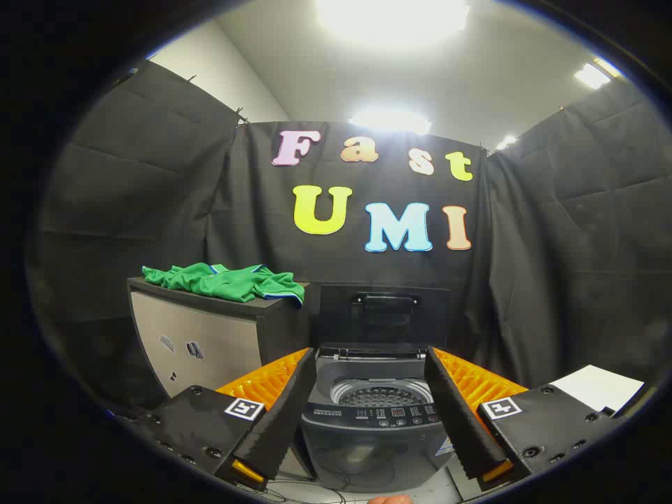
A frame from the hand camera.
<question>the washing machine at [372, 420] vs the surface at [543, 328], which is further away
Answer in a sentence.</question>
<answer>When the washing machine at [372, 420] and the surface at [543, 328] are compared by camera distance, the farther is the surface at [543, 328].</answer>
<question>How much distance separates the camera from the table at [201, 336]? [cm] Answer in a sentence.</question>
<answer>The table at [201, 336] has a depth from the camera of 31.2 centimetres.</answer>
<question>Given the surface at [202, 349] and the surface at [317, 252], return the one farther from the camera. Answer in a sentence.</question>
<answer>For the surface at [202, 349] versus the surface at [317, 252], the deeper object is the surface at [317, 252].</answer>
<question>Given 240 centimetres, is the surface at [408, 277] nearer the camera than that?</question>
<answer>yes</answer>
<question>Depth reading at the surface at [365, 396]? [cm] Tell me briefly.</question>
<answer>The camera depth at the surface at [365, 396] is 47.4 centimetres.</answer>
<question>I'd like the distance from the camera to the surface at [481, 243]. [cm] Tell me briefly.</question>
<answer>The surface at [481, 243] is at a depth of 111.0 centimetres.</answer>
